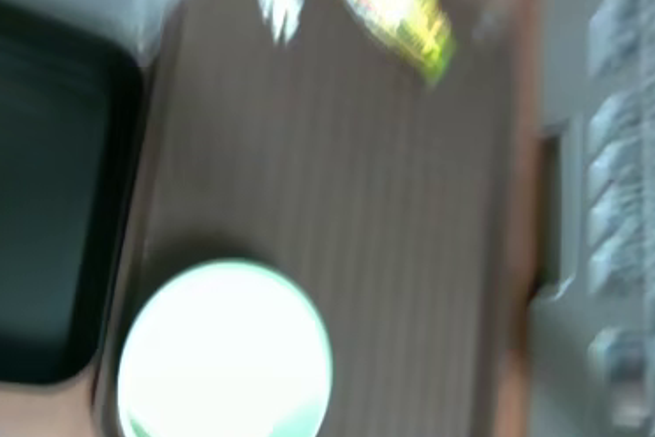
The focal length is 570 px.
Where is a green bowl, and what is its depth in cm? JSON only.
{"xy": [224, 383], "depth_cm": 33.6}
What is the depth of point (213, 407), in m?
0.332
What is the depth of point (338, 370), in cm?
38.9
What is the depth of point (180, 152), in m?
0.348
